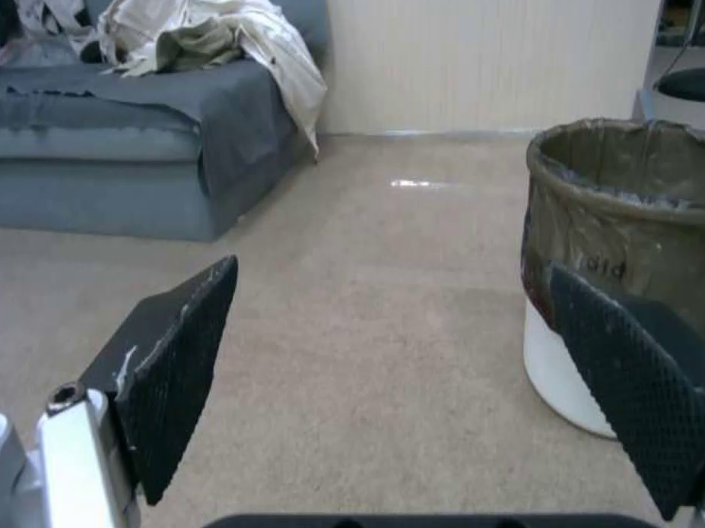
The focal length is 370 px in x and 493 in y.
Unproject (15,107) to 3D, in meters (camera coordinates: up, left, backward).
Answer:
(0.296, 0.849, -0.929)

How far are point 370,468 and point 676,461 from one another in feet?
1.358

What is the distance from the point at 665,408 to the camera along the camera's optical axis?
0.079 m

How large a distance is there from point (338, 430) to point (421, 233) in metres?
0.506

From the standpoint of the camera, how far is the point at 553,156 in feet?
1.744

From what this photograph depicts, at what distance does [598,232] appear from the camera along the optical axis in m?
0.396

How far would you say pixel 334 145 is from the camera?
1.480 m

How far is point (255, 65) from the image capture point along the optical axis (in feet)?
3.553

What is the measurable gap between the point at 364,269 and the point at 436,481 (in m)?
0.424

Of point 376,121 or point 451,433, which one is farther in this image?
point 376,121

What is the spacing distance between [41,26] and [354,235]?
1.491 meters

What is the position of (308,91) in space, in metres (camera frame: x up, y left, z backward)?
(0.420, 0.144, -1.215)

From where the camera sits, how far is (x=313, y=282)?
78.2 cm

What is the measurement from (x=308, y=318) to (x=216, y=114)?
17.34 inches

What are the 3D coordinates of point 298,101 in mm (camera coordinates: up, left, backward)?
(389, 173, -1194)

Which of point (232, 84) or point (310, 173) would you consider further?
point (310, 173)

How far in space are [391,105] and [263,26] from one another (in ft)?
1.802

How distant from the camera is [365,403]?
53.4 cm

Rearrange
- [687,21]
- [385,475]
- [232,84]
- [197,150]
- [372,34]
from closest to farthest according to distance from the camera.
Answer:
[385,475] < [197,150] < [232,84] < [372,34] < [687,21]

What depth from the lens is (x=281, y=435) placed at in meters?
0.496

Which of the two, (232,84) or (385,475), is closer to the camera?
(385,475)

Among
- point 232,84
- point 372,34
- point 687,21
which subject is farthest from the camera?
point 687,21

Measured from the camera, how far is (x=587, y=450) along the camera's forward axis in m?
0.452
